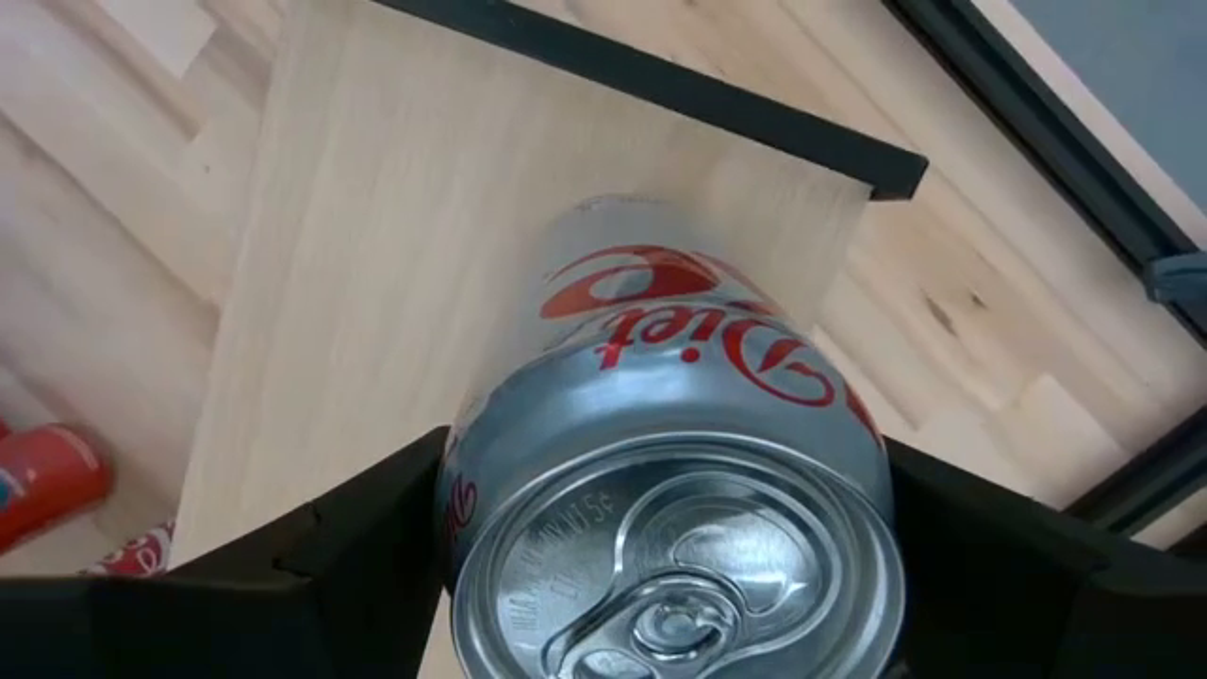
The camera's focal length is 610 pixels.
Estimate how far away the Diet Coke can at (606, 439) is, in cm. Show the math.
Physical span ≈ 5.9 cm
Edges: (449, 439), (879, 439)
Span in pixels = 879 − 449 = 430 px
Distance from the camera = focal length × physical span ÷ span in pixels = 610 × 5.9 ÷ 430 = 8.4 cm
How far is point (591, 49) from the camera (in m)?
0.158
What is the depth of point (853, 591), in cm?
8.0
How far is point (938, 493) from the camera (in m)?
0.078
